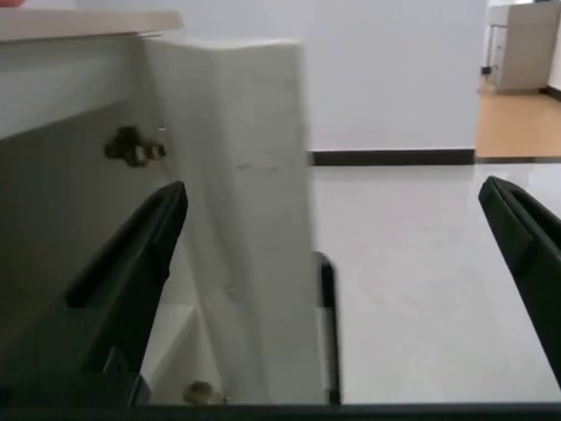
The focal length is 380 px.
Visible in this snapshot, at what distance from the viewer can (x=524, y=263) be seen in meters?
0.10

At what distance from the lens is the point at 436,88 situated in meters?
1.60

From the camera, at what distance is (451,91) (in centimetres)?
160.1

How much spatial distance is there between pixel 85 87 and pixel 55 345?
0.967ft

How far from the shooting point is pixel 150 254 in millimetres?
101

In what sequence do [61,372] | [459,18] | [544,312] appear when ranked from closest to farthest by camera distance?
[61,372] → [544,312] → [459,18]

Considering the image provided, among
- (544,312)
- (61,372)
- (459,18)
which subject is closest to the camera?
(61,372)

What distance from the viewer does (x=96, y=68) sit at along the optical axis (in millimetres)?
318

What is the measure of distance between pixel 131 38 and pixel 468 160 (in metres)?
1.71

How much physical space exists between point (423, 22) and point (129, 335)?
1.74m

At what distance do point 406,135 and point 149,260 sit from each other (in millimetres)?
1717

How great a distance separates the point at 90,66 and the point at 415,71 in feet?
5.05

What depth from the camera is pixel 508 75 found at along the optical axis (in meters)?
2.73

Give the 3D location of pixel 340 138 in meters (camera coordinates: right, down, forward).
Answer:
(0.272, -0.321, 1.706)

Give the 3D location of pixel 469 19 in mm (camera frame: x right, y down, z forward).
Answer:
(755, -765, 1481)

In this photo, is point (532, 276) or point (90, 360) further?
point (532, 276)

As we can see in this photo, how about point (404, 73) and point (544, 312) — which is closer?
point (544, 312)

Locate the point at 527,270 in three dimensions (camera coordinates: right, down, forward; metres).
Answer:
(0.066, 0.016, 0.098)

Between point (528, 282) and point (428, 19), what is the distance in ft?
5.58

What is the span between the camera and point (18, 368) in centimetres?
6.9

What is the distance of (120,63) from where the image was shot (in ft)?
1.10

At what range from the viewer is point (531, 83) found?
2718 millimetres

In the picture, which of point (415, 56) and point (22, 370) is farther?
point (415, 56)
